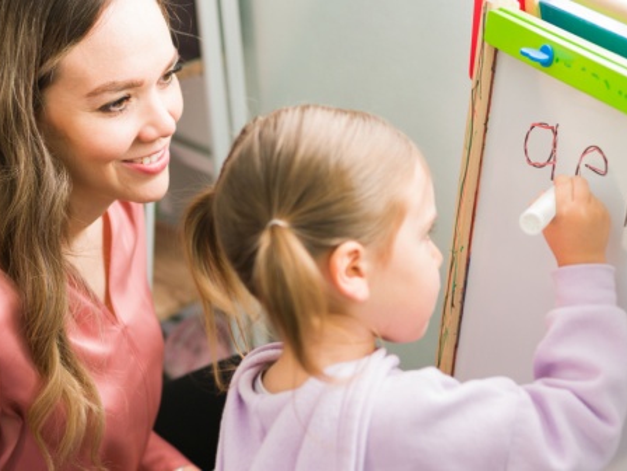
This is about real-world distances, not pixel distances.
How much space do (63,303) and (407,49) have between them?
0.62 metres

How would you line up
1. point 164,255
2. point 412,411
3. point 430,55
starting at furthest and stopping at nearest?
point 164,255 > point 430,55 > point 412,411

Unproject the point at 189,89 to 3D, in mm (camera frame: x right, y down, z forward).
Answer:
(-200, -237, 2010)

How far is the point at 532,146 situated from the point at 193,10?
807mm

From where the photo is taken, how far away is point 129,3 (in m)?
1.14

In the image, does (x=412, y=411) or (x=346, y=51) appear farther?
(x=346, y=51)

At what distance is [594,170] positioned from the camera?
0.99 m

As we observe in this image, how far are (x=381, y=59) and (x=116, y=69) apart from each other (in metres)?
0.59

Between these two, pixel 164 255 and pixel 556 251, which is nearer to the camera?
pixel 556 251

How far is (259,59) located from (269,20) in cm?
8

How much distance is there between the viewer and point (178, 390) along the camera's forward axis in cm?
166

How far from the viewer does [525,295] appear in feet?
3.62

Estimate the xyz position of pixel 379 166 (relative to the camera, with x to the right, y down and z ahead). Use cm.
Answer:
(5, -5, 90)

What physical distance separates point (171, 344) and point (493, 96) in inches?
43.5

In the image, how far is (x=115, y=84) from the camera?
1.13 meters

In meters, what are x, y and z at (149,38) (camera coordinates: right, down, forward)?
(-0.15, -0.18, 1.15)

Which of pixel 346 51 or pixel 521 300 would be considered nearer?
pixel 521 300

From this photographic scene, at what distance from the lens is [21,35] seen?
110cm

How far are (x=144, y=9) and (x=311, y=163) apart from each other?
35 centimetres

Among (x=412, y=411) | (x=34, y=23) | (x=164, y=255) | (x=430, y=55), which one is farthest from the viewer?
(x=164, y=255)

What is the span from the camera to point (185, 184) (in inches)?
83.5

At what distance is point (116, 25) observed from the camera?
1.12 metres

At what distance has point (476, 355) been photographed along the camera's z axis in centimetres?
119
